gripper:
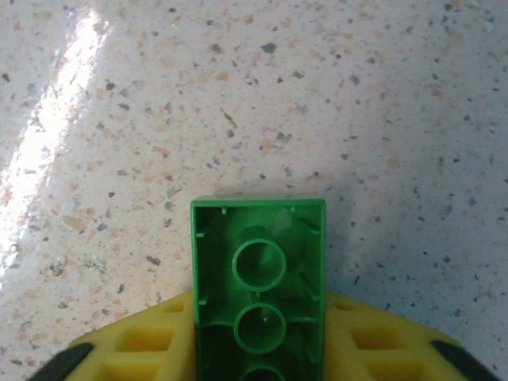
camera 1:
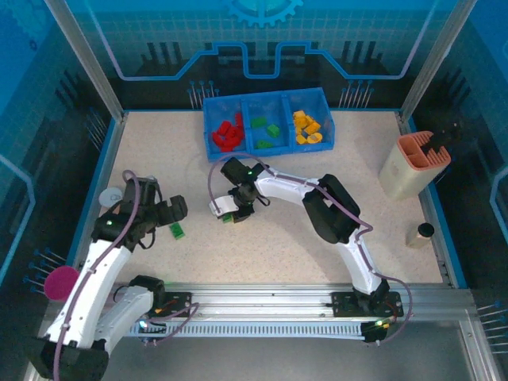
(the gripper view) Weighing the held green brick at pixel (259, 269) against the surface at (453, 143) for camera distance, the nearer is the held green brick at pixel (259, 269).
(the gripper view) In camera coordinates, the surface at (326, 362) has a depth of eight centimetres.
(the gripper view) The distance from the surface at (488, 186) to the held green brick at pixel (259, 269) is nine centimetres.
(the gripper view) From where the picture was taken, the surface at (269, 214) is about nine centimetres away.
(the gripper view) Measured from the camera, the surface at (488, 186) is eleven centimetres away.
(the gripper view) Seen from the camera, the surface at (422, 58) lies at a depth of ten centimetres.
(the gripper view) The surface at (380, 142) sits ten centimetres from the camera.
